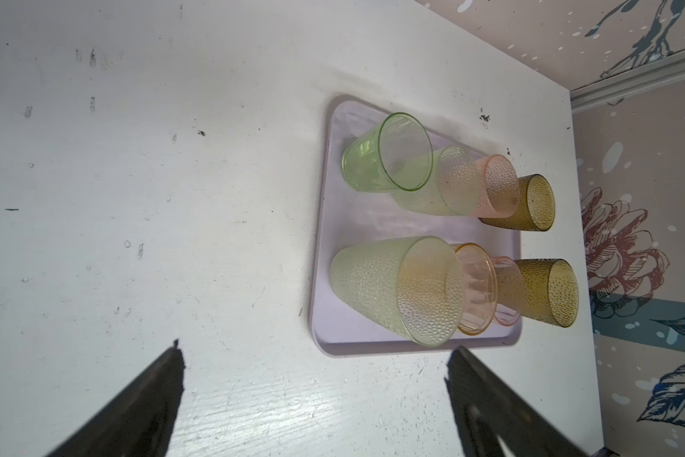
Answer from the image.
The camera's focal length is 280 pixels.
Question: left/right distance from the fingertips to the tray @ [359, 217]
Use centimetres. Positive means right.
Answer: 5.7

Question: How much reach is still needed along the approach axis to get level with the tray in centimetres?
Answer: 23.2

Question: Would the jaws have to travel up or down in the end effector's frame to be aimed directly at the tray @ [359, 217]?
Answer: down

